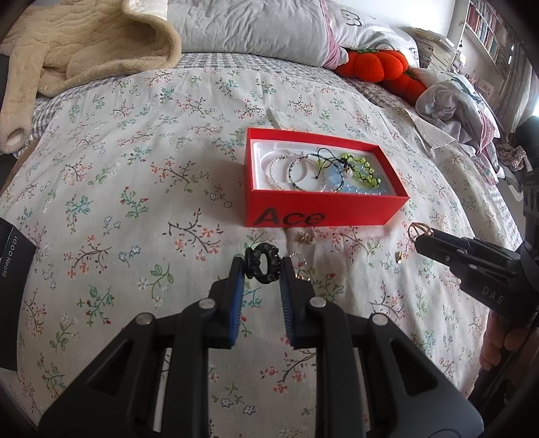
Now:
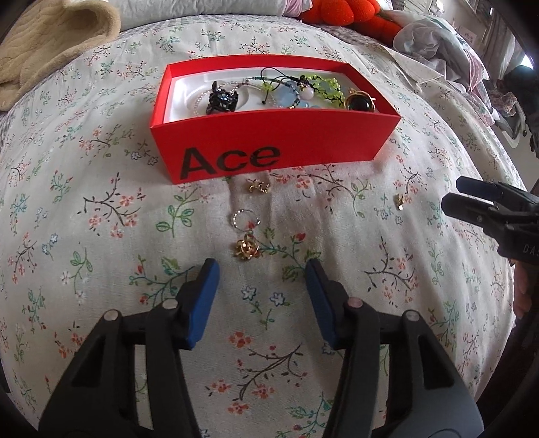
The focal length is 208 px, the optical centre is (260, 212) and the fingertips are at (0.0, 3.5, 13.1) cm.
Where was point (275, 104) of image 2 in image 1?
[326, 180]
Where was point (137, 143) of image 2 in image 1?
[214, 186]
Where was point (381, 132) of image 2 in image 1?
[393, 207]
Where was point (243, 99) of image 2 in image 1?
[303, 172]
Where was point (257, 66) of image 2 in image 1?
[313, 143]
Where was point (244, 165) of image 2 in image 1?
[298, 222]
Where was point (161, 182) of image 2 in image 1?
[236, 223]
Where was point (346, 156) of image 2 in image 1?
[366, 221]
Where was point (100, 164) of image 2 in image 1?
[181, 196]
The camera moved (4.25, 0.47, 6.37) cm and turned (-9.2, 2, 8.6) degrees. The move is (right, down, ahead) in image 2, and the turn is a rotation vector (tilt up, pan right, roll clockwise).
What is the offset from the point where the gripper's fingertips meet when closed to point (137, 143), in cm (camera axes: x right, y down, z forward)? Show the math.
In image 1: (214, 186)
Lens distortion: too large to triangulate
Estimated depth ~ 15.2 cm
Right of the camera ~ -10.7 cm
Down from the camera ~ -6.0 cm
Offset = (right, down, depth) - fingertips = (-10.7, -6.0, 15.2) - (0.0, 3.5, 13.1) = (-10.7, -9.5, 2.1) cm
Between the fingers? no
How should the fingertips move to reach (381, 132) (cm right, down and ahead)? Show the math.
In image 1: (393, 207)
Lens distortion: too large to triangulate
Estimated depth ~ 13.6 cm
Right of the camera ~ 9.7 cm
Down from the camera ~ -6.4 cm
Offset = (right, down, depth) - fingertips = (9.7, -6.4, 13.6) - (0.0, 3.5, 13.1) = (9.7, -9.9, 0.5) cm
Between the fingers? no
